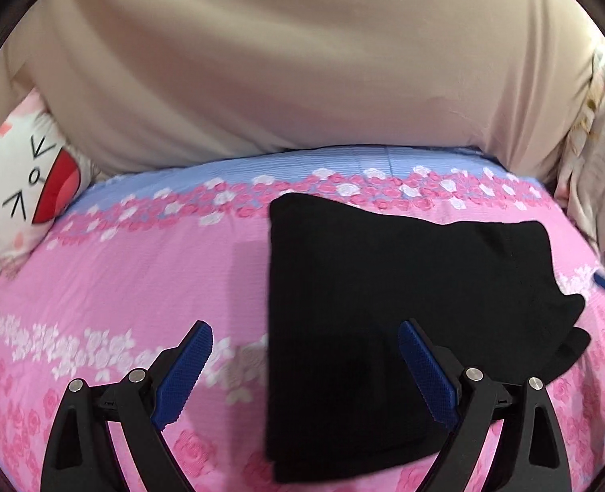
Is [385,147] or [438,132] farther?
[385,147]

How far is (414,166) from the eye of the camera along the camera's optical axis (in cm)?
40.6

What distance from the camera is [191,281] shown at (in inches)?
9.29

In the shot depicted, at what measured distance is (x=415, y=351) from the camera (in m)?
0.090

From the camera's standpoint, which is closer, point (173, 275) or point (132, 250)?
point (173, 275)

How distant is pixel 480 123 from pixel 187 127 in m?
0.551

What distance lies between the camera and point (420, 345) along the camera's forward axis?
8.7 centimetres

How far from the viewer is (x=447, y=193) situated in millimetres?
346

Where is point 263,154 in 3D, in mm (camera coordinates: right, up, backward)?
(-75, 176, -450)

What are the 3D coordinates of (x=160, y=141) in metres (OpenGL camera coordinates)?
(-0.271, 0.202, -0.385)

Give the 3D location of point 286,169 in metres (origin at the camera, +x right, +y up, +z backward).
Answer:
(-0.028, 0.132, -0.411)

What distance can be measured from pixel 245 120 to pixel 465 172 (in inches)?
16.50

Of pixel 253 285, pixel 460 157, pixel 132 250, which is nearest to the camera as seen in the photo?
pixel 253 285

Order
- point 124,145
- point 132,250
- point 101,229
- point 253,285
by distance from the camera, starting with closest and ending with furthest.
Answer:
1. point 253,285
2. point 132,250
3. point 101,229
4. point 124,145

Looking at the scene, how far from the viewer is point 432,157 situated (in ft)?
1.412

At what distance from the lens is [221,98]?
0.325m

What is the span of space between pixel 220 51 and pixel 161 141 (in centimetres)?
22.0

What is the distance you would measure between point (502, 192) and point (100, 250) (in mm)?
708

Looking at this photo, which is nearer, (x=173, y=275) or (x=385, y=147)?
(x=173, y=275)

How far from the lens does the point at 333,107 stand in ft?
1.112

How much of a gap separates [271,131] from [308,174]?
0.102 meters

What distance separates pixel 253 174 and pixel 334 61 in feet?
0.747

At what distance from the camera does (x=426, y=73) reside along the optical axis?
0.885 feet
